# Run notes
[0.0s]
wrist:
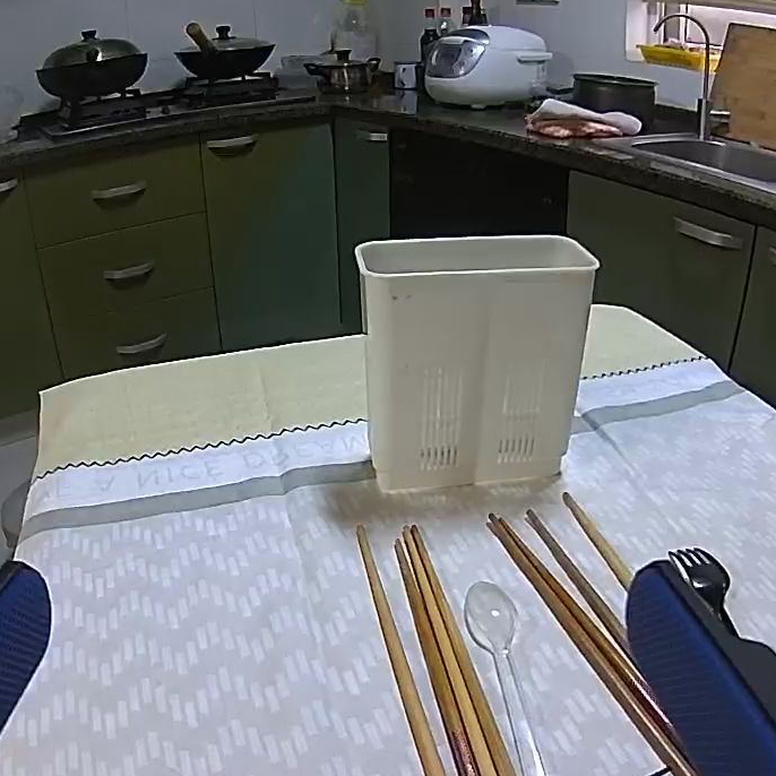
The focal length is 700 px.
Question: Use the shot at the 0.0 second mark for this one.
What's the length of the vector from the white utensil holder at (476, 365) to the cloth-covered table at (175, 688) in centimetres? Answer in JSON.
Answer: {"value_cm": 25.8}

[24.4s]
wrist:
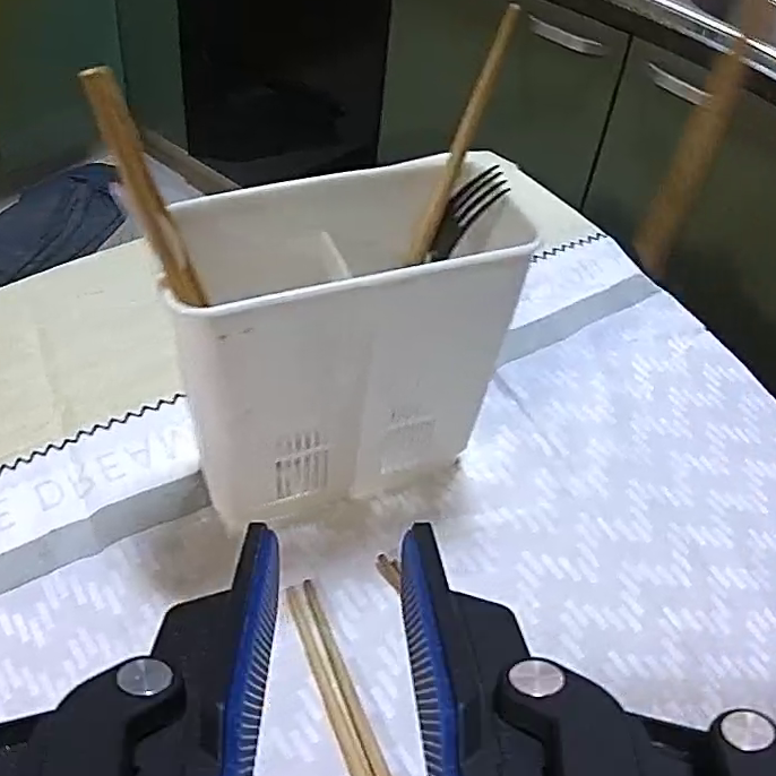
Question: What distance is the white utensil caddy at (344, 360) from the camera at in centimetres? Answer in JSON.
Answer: {"value_cm": 26.6}

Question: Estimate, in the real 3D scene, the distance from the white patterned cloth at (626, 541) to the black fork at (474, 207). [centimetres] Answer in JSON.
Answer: {"value_cm": 19.9}

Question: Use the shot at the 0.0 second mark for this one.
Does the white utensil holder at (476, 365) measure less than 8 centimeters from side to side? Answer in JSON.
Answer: {"value": false}

